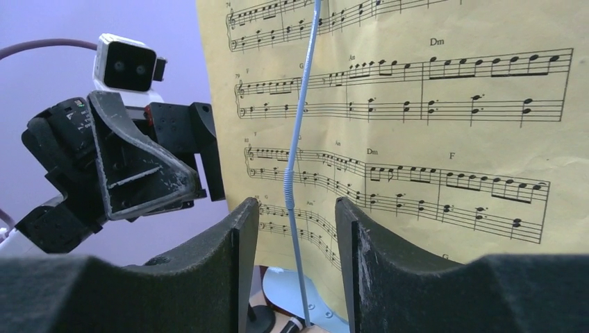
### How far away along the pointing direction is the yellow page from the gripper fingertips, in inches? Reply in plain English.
Looking down the gripper's axis, the fingertips are behind the yellow page by 0.3 inches.

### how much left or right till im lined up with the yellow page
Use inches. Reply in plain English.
The left/right gap between the gripper fingers and the yellow page measures 2.4 inches right.

